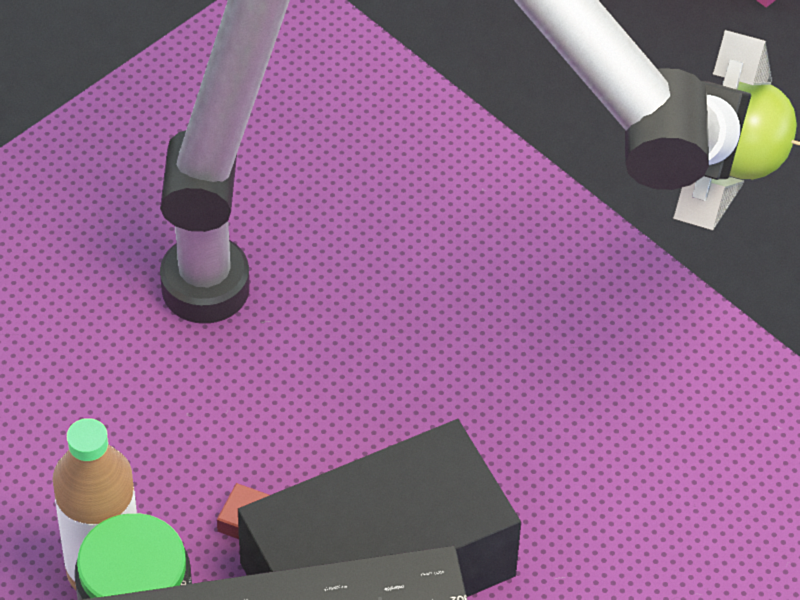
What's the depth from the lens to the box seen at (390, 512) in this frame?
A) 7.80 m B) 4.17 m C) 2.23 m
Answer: C
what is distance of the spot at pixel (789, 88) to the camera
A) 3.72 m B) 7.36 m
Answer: A
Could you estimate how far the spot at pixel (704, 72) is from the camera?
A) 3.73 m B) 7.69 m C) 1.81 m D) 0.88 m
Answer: A
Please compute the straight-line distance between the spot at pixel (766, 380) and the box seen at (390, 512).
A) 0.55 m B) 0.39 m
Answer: B
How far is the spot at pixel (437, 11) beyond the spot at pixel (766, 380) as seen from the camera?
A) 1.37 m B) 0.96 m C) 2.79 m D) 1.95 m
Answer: A
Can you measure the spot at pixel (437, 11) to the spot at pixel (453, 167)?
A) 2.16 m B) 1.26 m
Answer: B
